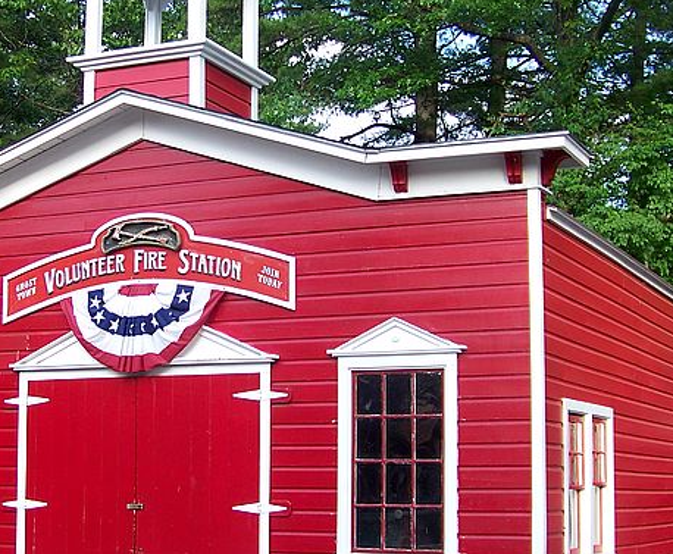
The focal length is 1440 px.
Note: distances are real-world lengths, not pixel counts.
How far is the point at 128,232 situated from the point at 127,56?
1.97 m

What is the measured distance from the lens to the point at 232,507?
11.9 m

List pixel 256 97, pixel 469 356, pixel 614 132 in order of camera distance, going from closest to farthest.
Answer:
pixel 469 356 → pixel 256 97 → pixel 614 132

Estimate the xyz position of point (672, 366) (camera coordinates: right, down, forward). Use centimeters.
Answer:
(381, 102, 1648)

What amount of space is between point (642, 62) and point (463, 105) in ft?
11.2

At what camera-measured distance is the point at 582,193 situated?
22.6 metres

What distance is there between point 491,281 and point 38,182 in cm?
445

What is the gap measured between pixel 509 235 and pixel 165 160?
3.27m

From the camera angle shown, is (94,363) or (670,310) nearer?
(94,363)

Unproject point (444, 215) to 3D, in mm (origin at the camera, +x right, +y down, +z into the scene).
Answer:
(861, -493, 11507)

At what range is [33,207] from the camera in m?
13.1

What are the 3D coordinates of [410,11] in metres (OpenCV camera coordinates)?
(1.33, -4.78, 25.85)

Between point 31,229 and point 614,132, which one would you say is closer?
point 31,229

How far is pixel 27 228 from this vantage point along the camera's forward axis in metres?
13.1

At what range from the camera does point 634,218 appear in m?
21.3

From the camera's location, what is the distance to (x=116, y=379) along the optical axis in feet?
41.1

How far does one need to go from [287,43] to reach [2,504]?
15.8 m

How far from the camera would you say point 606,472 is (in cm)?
1338

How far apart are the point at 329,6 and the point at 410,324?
1671 centimetres

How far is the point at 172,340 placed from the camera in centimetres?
1230

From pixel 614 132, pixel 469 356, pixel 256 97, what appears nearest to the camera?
pixel 469 356

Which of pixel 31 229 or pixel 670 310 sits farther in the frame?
pixel 670 310

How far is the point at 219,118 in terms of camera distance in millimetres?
12221
